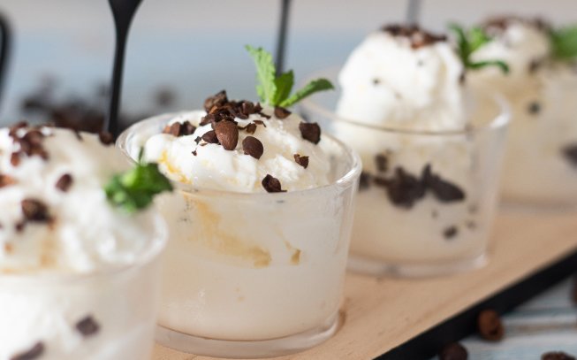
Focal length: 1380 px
Input: which is bigger between the creamy white dessert at (249, 225) and the dark chocolate chunk at (441, 187)
Output: The creamy white dessert, by longest dimension.
Input: Quick question, how long is the scoop of vanilla ice cream at (236, 161), in inches? Round it.
Output: around 2 inches
Input: How far away from the viewer does the dessert cup with chocolate topping at (415, 154) sit, in inches? Round it.
Output: Around 18 inches.
Input: Kindly provide the distance between the glass rim at (213, 192) and the dessert cup with chocolate topping at (415, 154). [inches] Round it.
Output: 4 inches or so.
